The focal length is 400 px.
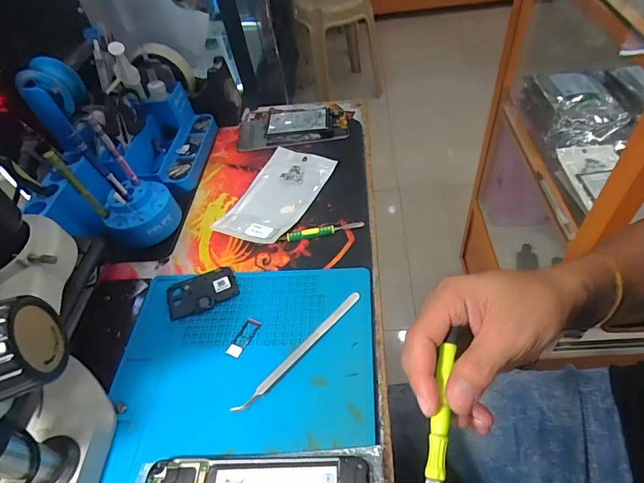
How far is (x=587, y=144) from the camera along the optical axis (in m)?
0.63

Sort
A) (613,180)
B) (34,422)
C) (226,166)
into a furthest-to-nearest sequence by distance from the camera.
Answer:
(226,166) > (613,180) > (34,422)

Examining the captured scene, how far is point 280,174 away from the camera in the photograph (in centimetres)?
51.8

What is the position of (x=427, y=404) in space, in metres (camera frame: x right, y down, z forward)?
(0.060, 0.093, 0.220)

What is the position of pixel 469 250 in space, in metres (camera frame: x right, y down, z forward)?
(0.428, 0.027, 1.136)

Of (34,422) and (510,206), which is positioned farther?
(510,206)

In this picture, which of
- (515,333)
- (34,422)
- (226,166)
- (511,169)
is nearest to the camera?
(515,333)

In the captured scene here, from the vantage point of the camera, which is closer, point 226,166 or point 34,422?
point 34,422

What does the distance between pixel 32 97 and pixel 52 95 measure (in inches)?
0.77

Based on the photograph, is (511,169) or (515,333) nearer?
(515,333)

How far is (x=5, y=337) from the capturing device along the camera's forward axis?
7.96 inches

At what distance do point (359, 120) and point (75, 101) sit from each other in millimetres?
354

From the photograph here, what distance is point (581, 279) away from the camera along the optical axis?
10.63 inches

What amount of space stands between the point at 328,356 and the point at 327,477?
98 mm

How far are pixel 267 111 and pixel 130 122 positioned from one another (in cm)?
20.1

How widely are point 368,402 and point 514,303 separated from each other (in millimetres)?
150

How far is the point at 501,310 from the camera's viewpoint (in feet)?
0.78

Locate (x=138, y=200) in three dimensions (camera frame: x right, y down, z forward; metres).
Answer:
(-0.193, -0.042, 0.436)

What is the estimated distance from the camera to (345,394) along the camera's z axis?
327 mm

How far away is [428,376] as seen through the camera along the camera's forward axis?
0.732ft

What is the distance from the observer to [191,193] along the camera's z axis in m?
0.51

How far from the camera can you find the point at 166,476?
0.954ft

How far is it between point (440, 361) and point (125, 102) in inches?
19.92
